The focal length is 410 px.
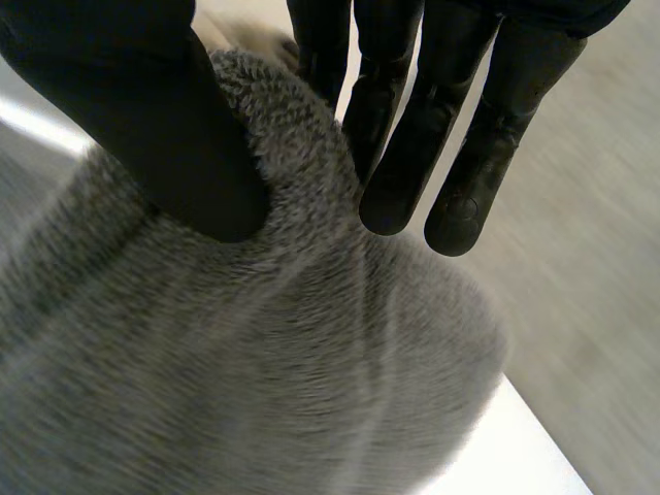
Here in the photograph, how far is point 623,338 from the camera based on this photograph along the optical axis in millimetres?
509

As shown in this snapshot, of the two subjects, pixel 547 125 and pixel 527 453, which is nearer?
pixel 527 453

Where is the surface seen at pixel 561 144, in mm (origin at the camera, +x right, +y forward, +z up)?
(361, 619, 152)

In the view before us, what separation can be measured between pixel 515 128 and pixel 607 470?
560 millimetres

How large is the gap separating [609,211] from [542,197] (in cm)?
9.1

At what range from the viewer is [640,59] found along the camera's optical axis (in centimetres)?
57.5

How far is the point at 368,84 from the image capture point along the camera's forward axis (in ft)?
0.44

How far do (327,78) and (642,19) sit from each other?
0.69 m

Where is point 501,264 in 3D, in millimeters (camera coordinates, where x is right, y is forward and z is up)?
(274, 635, -32)

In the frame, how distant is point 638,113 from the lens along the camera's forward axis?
1.836ft

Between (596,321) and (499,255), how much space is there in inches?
6.32

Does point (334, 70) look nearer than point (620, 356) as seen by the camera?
Yes

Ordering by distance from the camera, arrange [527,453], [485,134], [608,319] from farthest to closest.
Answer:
1. [608,319]
2. [527,453]
3. [485,134]

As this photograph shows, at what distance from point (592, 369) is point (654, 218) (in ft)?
0.69

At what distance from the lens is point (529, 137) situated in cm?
65.6

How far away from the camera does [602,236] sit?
0.55 metres

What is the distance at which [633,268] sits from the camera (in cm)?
52.0

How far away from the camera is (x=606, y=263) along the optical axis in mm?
541

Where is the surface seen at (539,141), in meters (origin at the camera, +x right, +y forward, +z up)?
(0.340, 0.643, 0.163)

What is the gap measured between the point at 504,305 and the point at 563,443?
195mm

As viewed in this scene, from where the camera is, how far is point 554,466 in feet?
1.50

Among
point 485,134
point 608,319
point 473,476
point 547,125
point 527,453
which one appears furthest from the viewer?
point 547,125

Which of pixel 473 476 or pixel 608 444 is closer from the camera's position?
pixel 473 476
